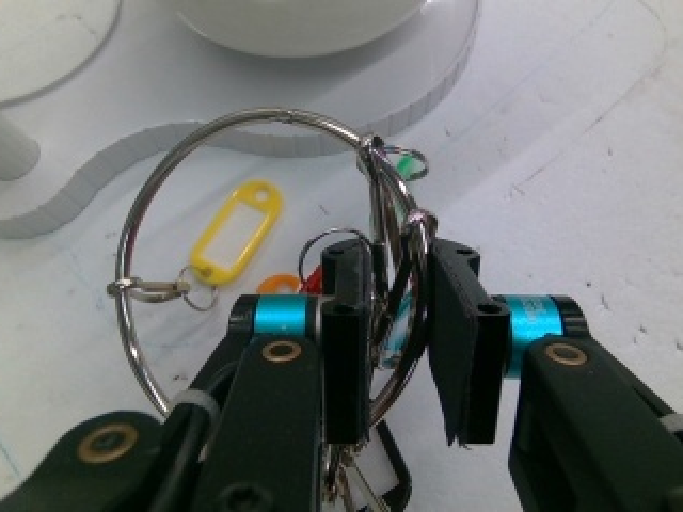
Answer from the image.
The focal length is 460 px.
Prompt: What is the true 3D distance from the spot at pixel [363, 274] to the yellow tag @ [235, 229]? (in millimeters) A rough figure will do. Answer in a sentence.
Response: A straight line from the spot at pixel [363, 274] to the yellow tag @ [235, 229] would be 108 millimetres long.

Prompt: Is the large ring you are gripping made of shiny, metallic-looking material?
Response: Yes, it looks metallic.

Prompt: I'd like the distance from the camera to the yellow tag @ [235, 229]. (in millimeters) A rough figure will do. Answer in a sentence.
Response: The depth of the yellow tag @ [235, 229] is 190 millimetres.

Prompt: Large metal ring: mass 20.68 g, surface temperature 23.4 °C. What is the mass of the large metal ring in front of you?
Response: The large metal ring has a mass of 20.68 g.

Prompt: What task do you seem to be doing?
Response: I seem to be holding and moving a large metal ring with key tags on it.

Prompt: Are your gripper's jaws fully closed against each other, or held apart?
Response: Held apart

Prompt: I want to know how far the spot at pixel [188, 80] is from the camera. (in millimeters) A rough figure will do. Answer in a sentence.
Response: In this image, the depth of the spot at pixel [188, 80] is roughly 199 millimetres.

